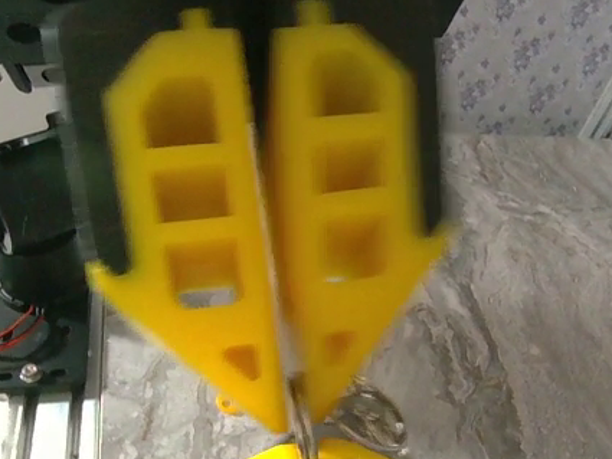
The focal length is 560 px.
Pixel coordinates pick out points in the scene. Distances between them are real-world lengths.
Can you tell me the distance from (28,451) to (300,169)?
360 mm

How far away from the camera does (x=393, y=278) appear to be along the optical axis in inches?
3.49

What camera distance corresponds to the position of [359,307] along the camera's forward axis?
8.8 centimetres

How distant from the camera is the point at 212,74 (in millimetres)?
83

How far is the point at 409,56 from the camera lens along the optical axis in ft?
0.291

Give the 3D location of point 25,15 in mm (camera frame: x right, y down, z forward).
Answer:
(-49, -37, 100)

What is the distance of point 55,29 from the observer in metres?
0.079

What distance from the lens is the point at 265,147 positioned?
94mm

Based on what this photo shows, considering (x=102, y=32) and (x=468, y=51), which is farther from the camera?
(x=468, y=51)

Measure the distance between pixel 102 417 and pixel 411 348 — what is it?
24.8 centimetres

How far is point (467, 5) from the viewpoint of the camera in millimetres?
717

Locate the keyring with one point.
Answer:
(367, 416)

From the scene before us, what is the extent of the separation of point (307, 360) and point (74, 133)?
4.8 cm

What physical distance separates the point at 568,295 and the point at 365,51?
54.1cm

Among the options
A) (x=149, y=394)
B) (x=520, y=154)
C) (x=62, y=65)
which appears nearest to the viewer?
(x=62, y=65)

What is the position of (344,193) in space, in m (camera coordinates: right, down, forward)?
(0.006, -0.005, 0.087)

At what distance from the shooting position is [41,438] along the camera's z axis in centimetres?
36.3

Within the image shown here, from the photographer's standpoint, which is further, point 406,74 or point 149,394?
point 149,394
